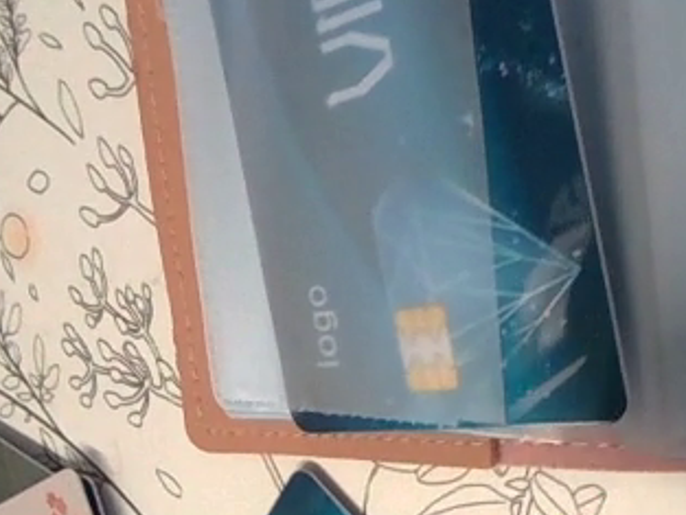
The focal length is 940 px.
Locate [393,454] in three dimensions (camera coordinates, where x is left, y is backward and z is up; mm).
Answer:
(-8, -139, -29)

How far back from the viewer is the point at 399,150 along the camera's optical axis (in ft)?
0.39

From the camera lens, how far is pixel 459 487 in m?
0.13

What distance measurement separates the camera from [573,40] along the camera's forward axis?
110 millimetres

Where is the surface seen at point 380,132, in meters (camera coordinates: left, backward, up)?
(-0.005, -0.120, 0.016)

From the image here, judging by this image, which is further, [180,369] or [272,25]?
[180,369]

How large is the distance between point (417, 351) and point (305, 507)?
0.145 feet

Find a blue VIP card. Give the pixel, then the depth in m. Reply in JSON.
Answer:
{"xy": [413, 147], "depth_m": 0.117}

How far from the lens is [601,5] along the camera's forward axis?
10.8cm

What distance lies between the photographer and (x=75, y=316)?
18.4 cm

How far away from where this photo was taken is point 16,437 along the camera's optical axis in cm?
20.1

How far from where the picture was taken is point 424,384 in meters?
0.12

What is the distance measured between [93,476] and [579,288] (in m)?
0.12

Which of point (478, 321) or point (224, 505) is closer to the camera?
point (478, 321)

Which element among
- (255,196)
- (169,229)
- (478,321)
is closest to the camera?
(478,321)

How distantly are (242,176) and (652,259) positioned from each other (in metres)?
0.07

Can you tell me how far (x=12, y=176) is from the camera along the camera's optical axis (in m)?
0.19

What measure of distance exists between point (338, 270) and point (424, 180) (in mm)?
19
